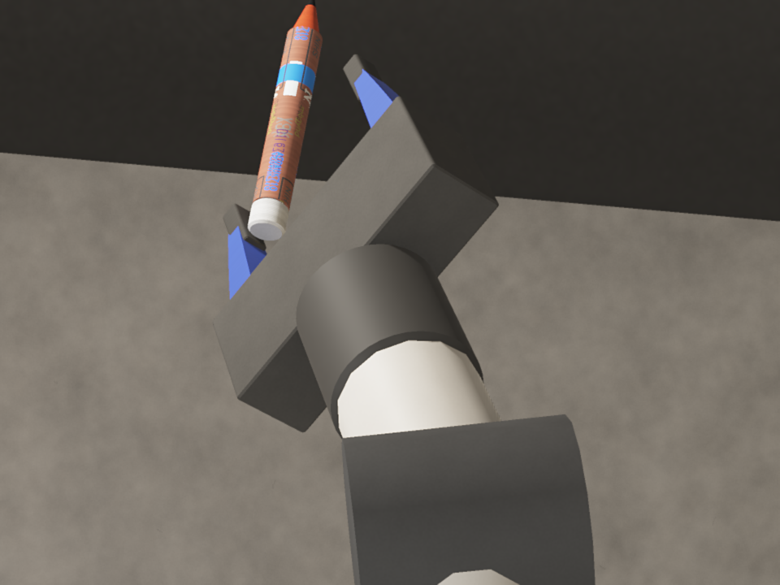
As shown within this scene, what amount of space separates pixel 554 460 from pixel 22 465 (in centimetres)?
131.2

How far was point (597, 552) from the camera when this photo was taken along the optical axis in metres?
1.995

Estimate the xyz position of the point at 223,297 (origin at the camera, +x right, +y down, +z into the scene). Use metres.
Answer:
(-0.141, 0.004, 2.005)

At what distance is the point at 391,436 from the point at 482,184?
14.0 centimetres

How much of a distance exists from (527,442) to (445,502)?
0.034 meters

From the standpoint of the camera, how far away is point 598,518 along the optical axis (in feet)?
6.556

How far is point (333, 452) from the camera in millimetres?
1995

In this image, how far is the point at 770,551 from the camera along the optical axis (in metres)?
2.002

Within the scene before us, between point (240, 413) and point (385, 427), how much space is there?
1241 mm

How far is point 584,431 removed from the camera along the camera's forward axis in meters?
2.006

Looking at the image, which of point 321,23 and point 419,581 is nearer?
point 419,581

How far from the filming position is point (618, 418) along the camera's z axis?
200.8cm

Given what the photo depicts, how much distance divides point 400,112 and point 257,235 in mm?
105

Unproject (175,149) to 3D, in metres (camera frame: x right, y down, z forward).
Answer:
(-0.173, -0.116, 1.918)

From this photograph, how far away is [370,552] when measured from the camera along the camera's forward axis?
0.712 meters

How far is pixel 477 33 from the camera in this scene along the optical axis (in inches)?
55.82

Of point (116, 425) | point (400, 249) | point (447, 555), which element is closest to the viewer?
point (447, 555)

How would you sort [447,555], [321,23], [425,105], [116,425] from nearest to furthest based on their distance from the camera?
1. [447,555]
2. [321,23]
3. [425,105]
4. [116,425]

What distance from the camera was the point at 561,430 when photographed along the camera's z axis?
0.733 metres

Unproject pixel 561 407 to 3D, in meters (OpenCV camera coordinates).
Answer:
(0.144, 0.097, 2.007)

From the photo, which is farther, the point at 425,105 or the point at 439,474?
the point at 425,105

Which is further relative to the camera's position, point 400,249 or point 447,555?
point 400,249

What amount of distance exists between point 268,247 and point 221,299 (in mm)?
59
